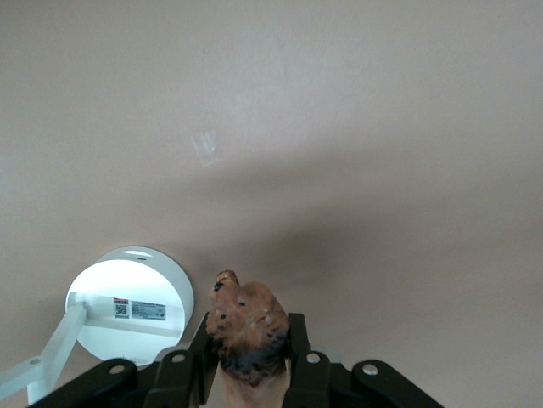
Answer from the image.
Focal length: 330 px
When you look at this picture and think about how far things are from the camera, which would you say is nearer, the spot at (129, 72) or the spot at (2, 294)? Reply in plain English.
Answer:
The spot at (129, 72).
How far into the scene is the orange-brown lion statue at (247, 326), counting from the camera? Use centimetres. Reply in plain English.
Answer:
The orange-brown lion statue at (247, 326) sits about 12.8 centimetres away.
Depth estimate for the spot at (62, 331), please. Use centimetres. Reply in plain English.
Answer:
28.1 centimetres or so.
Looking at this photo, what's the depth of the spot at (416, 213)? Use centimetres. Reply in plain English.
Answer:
I'd estimate 33.2 centimetres.
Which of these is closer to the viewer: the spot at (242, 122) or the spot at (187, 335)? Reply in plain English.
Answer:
The spot at (242, 122) is closer to the camera.
